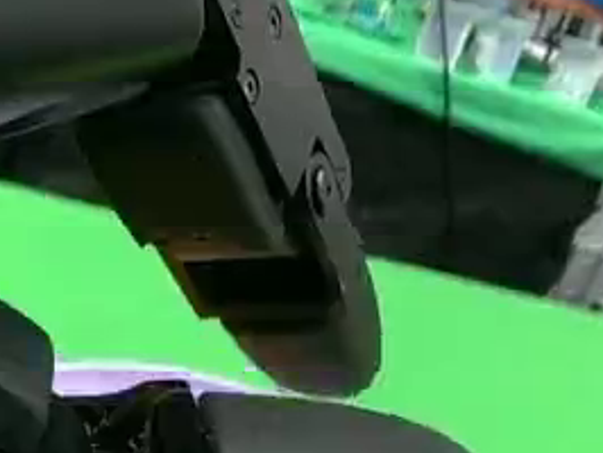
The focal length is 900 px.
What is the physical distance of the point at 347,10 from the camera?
3.374 feet

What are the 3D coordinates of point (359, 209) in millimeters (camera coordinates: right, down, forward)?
(57, -16, 930)

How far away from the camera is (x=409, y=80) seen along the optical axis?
35.59 inches

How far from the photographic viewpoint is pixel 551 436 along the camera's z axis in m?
0.427

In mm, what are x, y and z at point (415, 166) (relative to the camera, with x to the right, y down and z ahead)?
(113, -59, 924)

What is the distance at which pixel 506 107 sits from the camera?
920 mm

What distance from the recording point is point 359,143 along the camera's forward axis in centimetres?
91.3

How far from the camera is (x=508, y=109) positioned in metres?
0.921

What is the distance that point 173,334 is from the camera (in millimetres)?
410

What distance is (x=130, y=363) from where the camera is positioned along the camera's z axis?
32.0 centimetres

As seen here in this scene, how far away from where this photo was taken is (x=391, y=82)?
0.902 metres

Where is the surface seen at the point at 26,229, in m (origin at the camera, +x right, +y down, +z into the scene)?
(-0.147, 0.002, 0.468)
